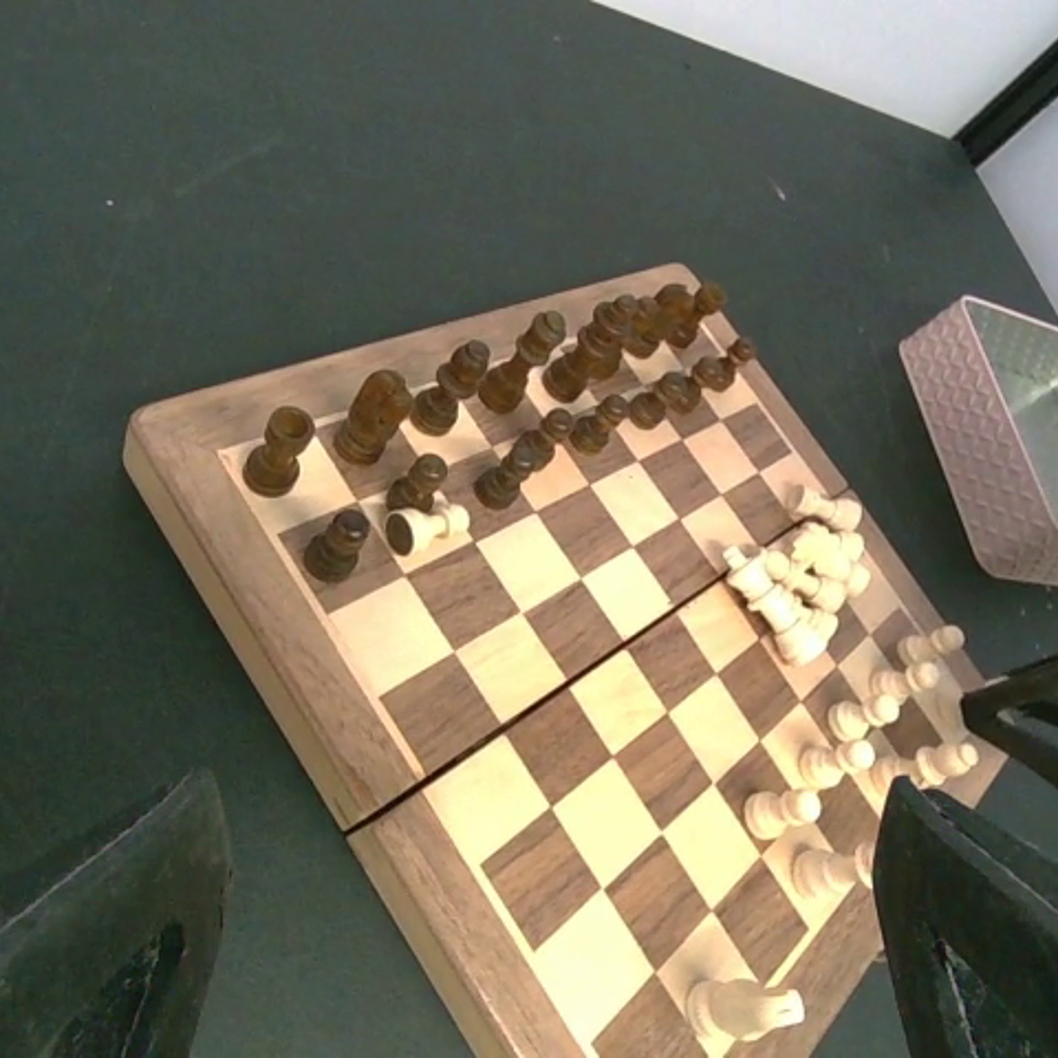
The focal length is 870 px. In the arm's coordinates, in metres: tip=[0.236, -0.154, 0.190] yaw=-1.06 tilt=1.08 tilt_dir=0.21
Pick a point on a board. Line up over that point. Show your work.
Board: at (574, 876)
Where the gripper would land: (226, 965)
Error right in the image ~ 0.094 m
Error up in the image ~ 0.029 m
Image right, in the arm's axes = (cos(yaw), sin(yaw)) = (cos(-1.06), sin(-1.06)) = (0.489, -0.872)
Image up, in the arm's axes = (-sin(yaw), cos(yaw)) = (0.872, 0.489)
Move = error right * image right + error up * image up = 0.094 * (0.489, -0.872) + 0.029 * (0.872, 0.489) = (0.071, -0.068) m
Goal = tip + move = (0.236, -0.154) + (0.071, -0.068) = (0.307, -0.222) m
Distance to move = sqrt(0.071**2 + (-0.068)**2) = 0.098 m
Lined up to begin with (within 0.02 m)? 0.098 >= 0.02, so no
